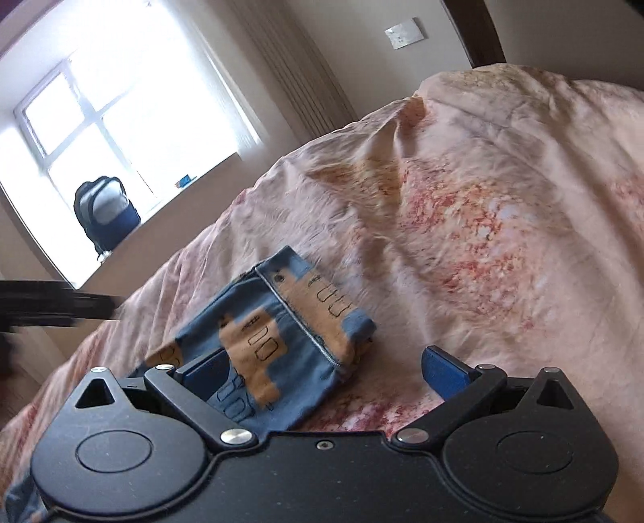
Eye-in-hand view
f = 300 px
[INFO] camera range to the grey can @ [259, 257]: grey can not visible
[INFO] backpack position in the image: [105, 213]
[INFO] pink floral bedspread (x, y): [463, 241]
